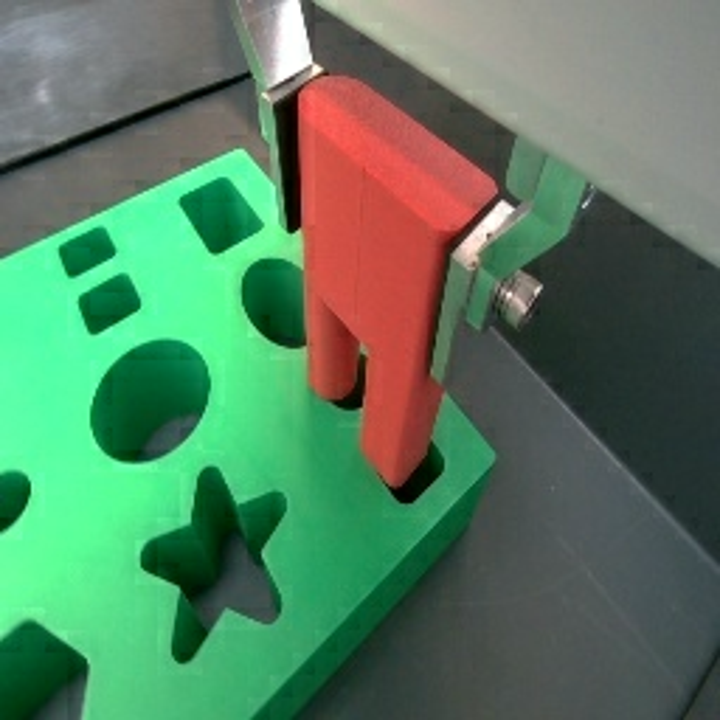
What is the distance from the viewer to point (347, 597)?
16.0 centimetres

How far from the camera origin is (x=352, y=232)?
131mm

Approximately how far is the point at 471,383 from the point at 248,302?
138 millimetres

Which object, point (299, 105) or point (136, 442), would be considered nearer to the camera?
point (299, 105)

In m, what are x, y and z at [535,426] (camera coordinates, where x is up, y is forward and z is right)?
(-0.029, 0.255, 0.107)

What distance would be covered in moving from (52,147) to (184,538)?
0.338 meters

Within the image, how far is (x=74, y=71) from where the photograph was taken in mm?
383

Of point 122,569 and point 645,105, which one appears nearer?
point 645,105

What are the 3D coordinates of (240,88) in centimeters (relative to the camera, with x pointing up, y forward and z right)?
(20.7, 44.2, -11.3)

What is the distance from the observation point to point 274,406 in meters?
0.199

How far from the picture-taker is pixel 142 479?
0.590 ft

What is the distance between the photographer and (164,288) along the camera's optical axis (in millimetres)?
233

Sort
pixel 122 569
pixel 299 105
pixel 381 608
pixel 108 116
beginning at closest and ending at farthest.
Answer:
pixel 299 105
pixel 122 569
pixel 381 608
pixel 108 116

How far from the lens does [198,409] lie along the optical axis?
0.804 ft

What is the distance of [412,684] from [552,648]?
0.217ft

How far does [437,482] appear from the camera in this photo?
0.183 meters

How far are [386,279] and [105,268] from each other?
185 millimetres

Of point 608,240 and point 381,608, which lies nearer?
point 381,608

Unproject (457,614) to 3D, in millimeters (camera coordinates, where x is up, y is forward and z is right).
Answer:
(-89, 204, 49)

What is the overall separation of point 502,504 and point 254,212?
19.1cm

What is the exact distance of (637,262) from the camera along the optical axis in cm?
21.7

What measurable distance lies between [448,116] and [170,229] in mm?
182

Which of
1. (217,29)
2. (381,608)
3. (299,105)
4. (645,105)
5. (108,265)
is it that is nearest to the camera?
(645,105)
